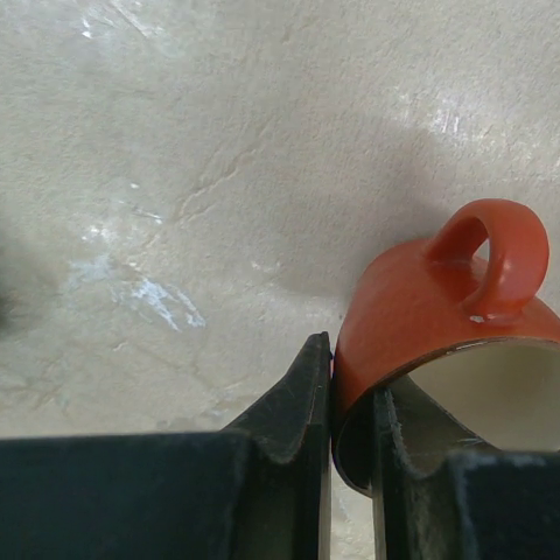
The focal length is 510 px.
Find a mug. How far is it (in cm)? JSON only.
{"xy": [448, 326], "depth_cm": 10.0}
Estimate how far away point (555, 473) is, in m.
0.03
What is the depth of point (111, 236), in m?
0.16
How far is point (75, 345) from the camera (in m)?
0.17
